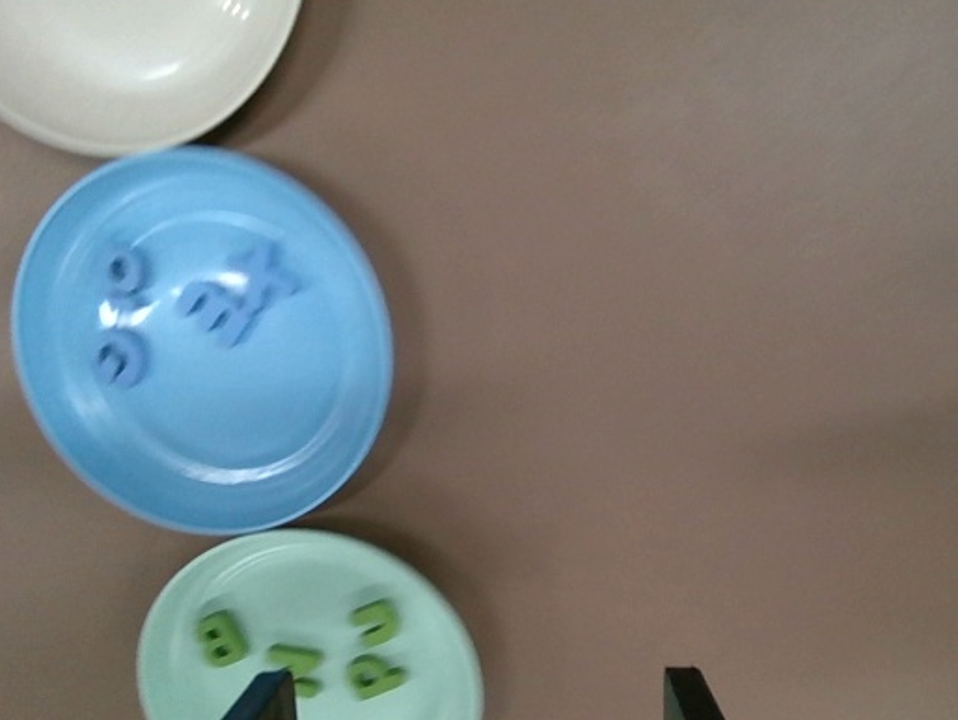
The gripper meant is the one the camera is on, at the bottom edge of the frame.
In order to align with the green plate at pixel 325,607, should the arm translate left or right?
Left

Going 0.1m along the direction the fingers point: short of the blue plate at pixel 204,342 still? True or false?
True

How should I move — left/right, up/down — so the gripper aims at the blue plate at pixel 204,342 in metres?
Left 0.163m, up 0.078m

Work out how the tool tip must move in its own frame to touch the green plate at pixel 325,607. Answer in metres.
Left 0.107m, down 0.077m, forward 0.252m

